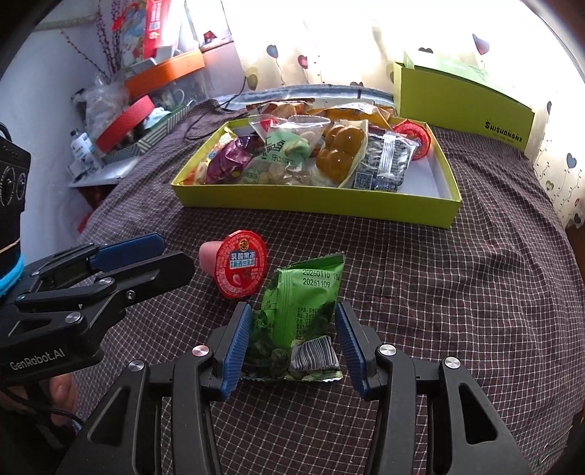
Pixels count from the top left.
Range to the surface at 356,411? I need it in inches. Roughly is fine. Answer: 4 inches.
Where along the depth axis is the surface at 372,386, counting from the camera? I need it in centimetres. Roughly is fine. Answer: 6 centimetres.
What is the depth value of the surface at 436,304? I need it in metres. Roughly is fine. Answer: 0.13 metres.
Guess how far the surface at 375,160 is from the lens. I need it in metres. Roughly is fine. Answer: 0.16 metres.
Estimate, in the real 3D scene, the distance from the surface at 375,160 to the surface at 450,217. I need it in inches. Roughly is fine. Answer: 3 inches.
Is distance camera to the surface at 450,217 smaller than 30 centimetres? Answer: Yes.
